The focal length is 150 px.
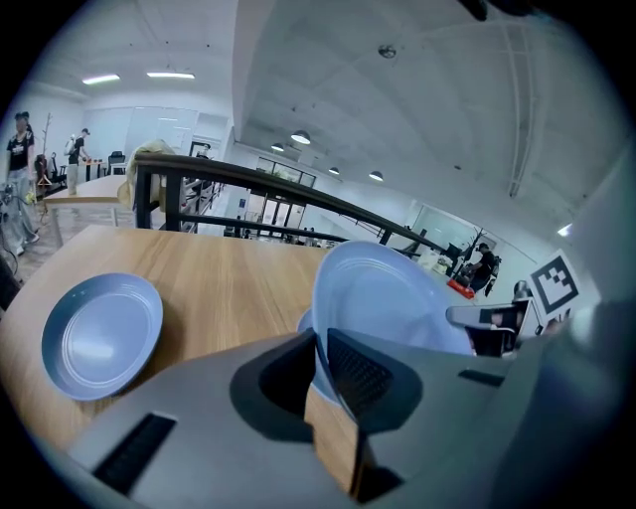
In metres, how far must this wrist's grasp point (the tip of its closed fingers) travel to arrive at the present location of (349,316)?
0.05

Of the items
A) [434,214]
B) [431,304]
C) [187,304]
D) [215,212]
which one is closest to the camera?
[431,304]

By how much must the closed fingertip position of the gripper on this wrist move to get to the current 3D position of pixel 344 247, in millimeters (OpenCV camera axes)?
(24, -64, 70)

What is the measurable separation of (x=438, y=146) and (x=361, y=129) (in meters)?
2.21

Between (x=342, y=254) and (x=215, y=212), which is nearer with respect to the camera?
(x=342, y=254)

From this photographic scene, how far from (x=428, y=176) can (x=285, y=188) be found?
531.7 cm

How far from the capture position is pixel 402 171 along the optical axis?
441.0 centimetres

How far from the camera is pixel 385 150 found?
13.644ft

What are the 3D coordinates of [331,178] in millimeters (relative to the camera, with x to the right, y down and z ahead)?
(629, -3631, 6542)

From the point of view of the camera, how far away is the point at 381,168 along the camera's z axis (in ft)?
16.44

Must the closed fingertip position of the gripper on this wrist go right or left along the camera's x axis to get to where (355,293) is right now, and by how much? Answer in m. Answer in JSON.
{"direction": "right", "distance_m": 0.036}

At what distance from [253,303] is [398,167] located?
6036 mm

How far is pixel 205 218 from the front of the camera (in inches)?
21.43

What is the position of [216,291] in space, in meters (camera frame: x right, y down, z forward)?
(-0.227, 0.081, 0.292)

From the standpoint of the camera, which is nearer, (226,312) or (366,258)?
(366,258)

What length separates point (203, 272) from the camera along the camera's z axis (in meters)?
0.32

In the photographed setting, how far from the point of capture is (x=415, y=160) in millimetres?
3853

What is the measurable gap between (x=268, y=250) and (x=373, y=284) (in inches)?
17.67

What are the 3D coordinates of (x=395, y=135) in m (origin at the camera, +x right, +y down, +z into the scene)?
(2.137, -3.340, 3.222)

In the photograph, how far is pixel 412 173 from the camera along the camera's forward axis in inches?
163.69

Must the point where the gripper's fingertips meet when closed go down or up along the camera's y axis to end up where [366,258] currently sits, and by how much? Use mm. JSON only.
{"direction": "up", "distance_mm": 49}

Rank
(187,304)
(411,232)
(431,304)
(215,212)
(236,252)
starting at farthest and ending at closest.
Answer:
(215,212)
(411,232)
(236,252)
(187,304)
(431,304)

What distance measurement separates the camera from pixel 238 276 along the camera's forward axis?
0.36 meters

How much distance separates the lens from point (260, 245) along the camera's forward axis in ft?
1.84

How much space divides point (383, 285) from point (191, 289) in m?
0.37

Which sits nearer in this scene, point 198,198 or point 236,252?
point 236,252

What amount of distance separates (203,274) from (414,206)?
20.204 feet
